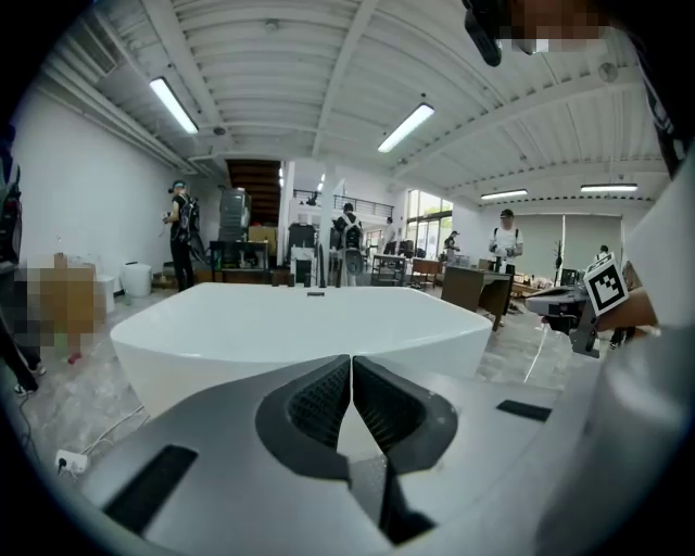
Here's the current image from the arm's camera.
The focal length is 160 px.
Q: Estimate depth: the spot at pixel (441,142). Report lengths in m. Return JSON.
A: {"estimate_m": 1.99}
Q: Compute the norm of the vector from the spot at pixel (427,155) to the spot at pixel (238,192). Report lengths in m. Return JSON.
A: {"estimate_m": 3.62}
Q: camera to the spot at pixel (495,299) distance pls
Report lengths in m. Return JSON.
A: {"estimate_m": 1.64}
